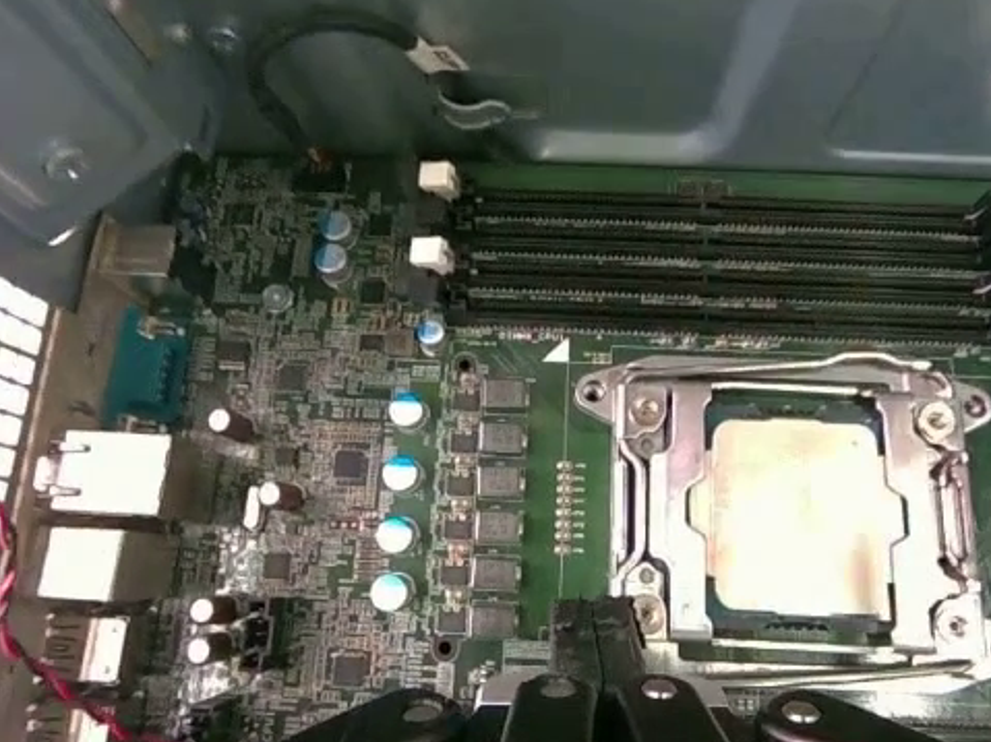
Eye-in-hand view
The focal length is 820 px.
Using the green board at pixel (x=296, y=486) as the anchor, say whether the metal-framed socket is right or left of it in the image. Answer in JSON.
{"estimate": "right"}
To be centred horizontally in the shot, must the silvery-white cpu move to the right or to the left? Answer in JSON.
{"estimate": "left"}
With fingers that open to 0.03m, is the silvery-white cpu narrow enough for the gripper to close around it? Answer in JSON.
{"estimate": false}
